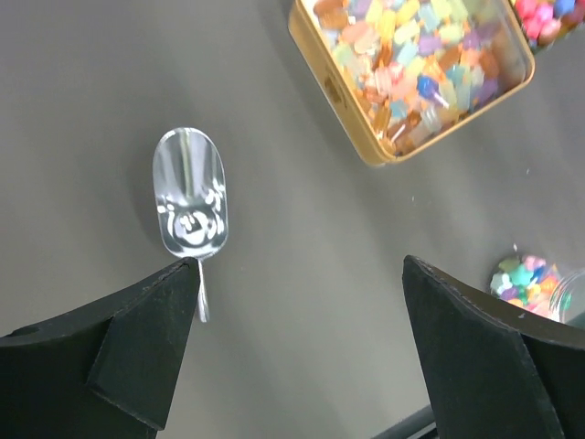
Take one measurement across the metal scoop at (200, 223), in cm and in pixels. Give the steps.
Physical span ≈ 5.8 cm
Opposite edges: (159, 227), (227, 221)
Span in pixels = sqrt((227 - 159)^2 + (227 - 221)^2) = 68 px
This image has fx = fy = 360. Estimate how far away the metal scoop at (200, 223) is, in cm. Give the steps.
Distance from the camera = focal length * physical span / span in pixels = 360 * 5.8 / 68 = 30.7 cm
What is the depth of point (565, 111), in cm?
41.8
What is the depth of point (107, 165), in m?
0.333
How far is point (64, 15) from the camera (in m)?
0.320
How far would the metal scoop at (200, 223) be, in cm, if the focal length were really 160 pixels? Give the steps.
Distance from the camera = focal length * physical span / span in pixels = 160 * 5.8 / 68 = 13.6 cm
